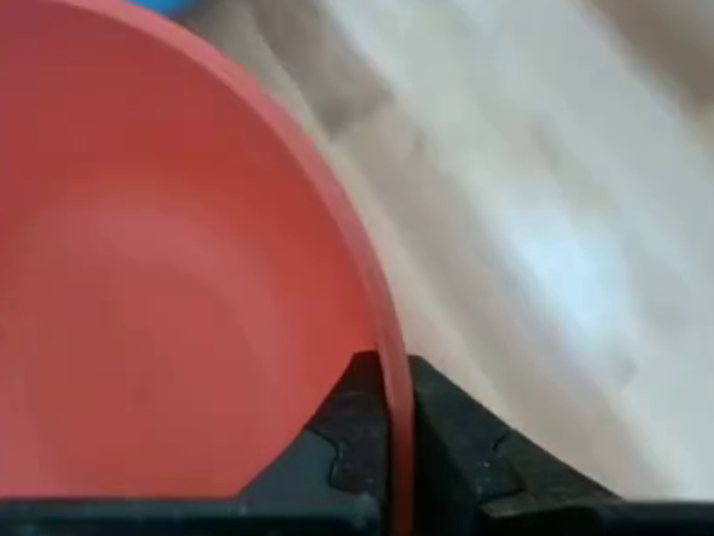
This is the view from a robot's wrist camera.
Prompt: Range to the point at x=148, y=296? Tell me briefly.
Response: Depth: 136 mm.

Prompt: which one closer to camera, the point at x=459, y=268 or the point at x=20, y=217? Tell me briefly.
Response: The point at x=20, y=217 sits closer.

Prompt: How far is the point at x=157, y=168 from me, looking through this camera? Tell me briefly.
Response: Looks like 124 mm.

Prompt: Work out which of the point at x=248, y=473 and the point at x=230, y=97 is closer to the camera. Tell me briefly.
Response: The point at x=230, y=97, I think.

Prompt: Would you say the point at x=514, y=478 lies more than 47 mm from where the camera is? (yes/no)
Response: Yes

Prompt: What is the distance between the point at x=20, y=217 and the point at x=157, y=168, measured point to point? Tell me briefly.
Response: I get 38 mm.

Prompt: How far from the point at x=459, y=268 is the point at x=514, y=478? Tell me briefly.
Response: About 204 mm.

